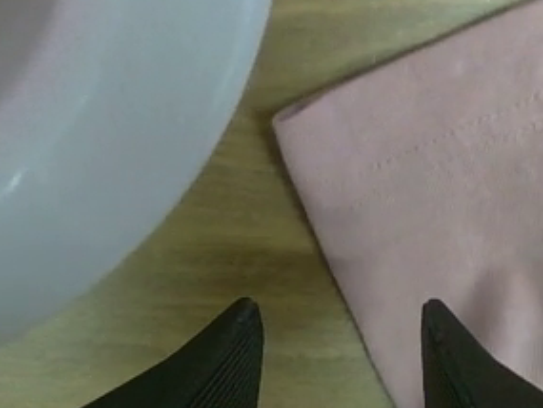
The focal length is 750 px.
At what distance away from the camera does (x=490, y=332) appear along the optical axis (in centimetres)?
17.5

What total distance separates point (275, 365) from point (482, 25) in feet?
0.293

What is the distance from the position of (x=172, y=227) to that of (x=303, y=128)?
3.5 centimetres

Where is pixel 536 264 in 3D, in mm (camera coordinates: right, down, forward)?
(63, 14, 172)

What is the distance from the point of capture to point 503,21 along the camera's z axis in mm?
158

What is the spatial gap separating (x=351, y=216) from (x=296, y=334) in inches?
1.20

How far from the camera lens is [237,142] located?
160 mm

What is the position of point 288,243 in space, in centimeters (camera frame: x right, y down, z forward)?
(0.4, 0.9, 16.6)

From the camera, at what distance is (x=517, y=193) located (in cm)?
16.7

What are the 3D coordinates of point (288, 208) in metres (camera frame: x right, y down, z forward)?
(0.004, 0.001, 0.164)

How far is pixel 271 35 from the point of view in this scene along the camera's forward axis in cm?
15.6

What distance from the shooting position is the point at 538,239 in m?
0.170

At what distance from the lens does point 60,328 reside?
6.57 inches

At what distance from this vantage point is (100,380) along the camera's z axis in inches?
6.70

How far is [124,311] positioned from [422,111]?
0.078 meters

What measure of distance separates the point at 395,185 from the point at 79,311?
0.074 m

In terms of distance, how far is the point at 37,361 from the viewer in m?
0.168

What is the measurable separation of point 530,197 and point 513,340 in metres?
0.036
